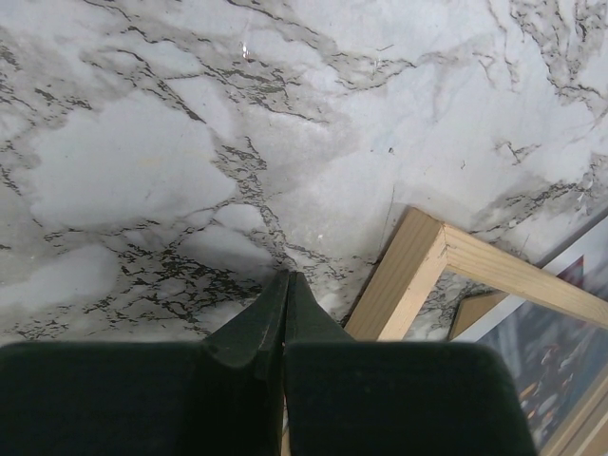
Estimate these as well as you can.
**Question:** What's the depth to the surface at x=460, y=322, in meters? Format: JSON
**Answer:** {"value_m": 0.215}

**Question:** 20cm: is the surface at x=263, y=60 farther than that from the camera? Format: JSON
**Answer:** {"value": false}

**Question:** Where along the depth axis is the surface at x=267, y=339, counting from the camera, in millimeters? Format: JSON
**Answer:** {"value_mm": 82}

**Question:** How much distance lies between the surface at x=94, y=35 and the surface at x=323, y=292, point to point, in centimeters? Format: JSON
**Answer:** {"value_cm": 12.1}

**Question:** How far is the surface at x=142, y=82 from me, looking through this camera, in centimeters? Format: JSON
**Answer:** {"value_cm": 10.5}

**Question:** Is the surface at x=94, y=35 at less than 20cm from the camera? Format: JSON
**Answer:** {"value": true}

